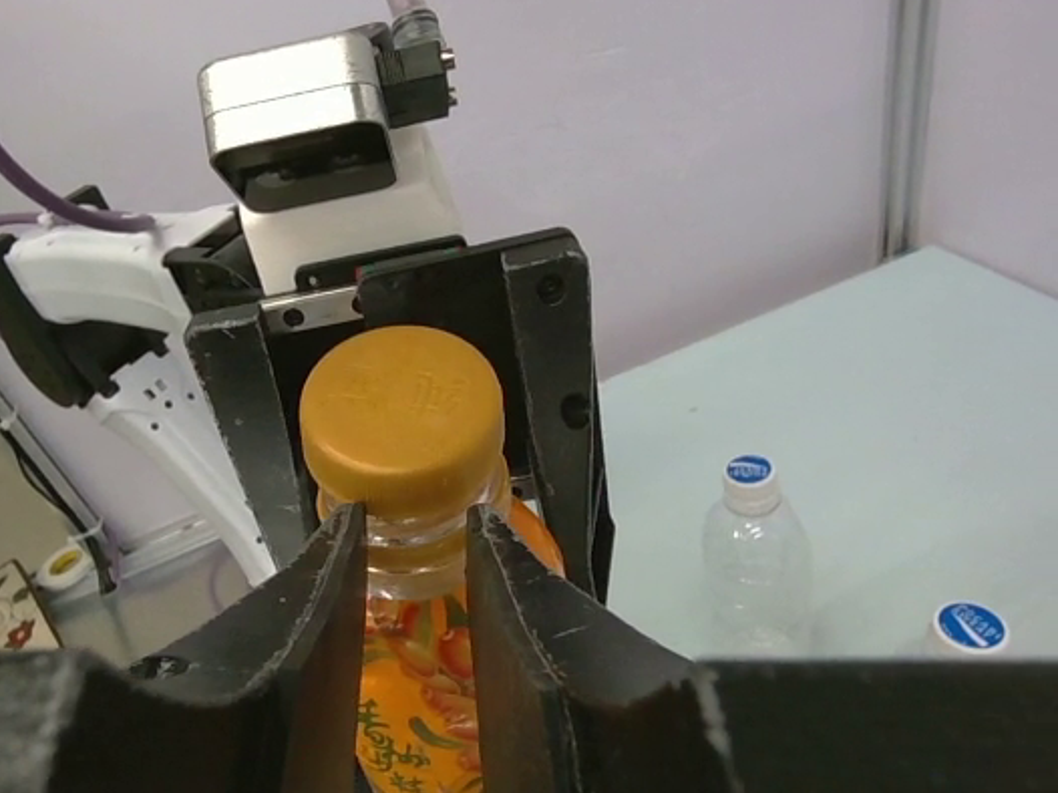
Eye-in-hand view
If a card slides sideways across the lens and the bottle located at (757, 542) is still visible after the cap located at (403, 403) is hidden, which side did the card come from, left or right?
left
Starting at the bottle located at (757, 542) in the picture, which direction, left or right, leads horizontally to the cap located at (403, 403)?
left
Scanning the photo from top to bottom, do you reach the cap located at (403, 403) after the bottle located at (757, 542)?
no
